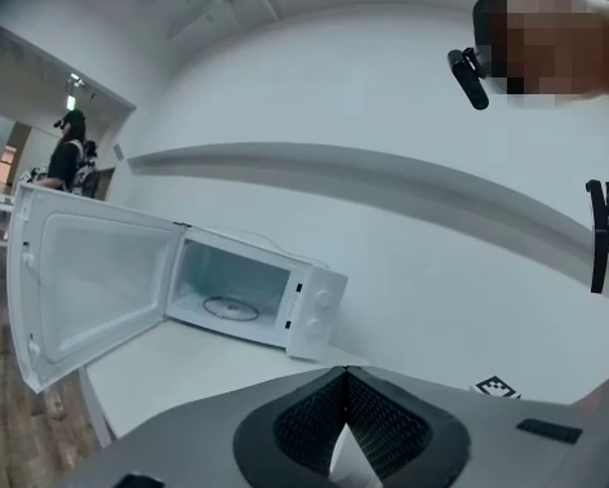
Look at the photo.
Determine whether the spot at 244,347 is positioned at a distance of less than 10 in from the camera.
no
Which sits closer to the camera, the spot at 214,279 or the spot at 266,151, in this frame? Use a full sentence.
Weighing the spot at 214,279 against the spot at 266,151 for camera distance, the nearer is the spot at 214,279.
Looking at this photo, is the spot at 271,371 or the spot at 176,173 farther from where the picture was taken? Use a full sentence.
When the spot at 271,371 and the spot at 176,173 are compared by camera distance, the farther is the spot at 176,173.
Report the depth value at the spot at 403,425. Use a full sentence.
The camera depth at the spot at 403,425 is 2 in.
